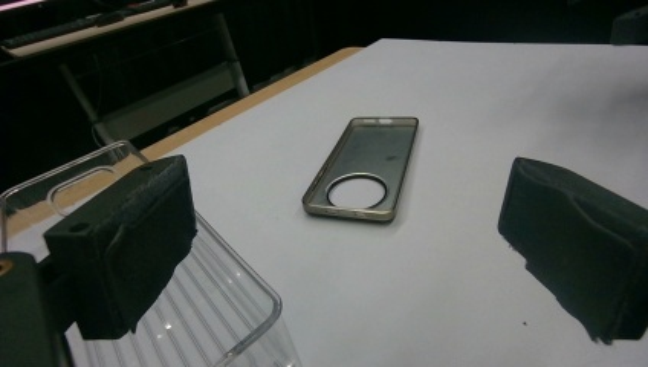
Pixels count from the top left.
> Is the spot at (74, 141) farther from the camera than the spot at (364, 292), or is it the other way around?
the spot at (74, 141)
> How far into the scene is the spot at (469, 248), counting from the camera in mm? Roughly is fine.
230 mm
> What's the distance from my viewpoint to the spot at (211, 126) in mm? Roughly is fine.
521 mm
> Please report the distance between the lens and the spot at (93, 35). (in mm) Roughly is fine.
942 mm
> In terms of depth, which comes first from the camera: the spot at (139, 106) or the spot at (576, 123)?
the spot at (576, 123)
> Based on this photo, what's the distance between the spot at (93, 35) and the spot at (211, 126) in mm? Roughly is fine.
721 mm
